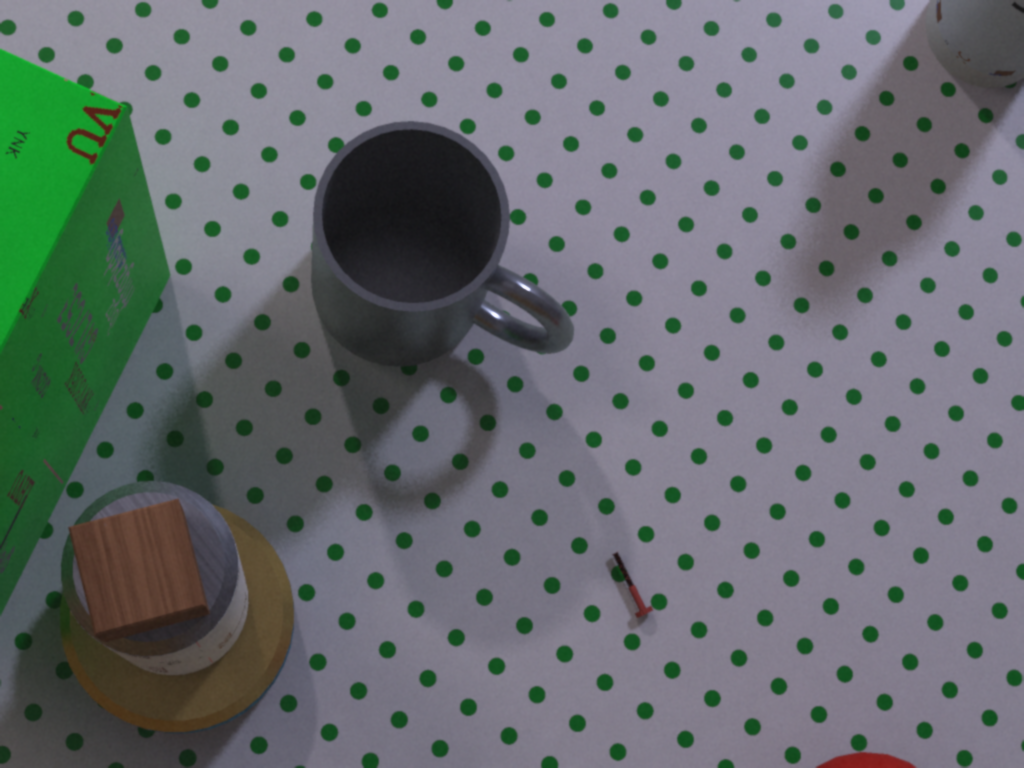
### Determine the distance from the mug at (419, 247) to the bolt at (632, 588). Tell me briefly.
Roughly 6.3 in in a straight line.

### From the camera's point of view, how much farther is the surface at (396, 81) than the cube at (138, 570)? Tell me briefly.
Around 9.7 in deeper.

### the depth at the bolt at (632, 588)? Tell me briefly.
It's 30.9 in away.

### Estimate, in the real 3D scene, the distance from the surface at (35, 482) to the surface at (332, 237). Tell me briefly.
I'd say 6.3 in.

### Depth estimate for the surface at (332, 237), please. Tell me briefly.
That's 31.5 in.

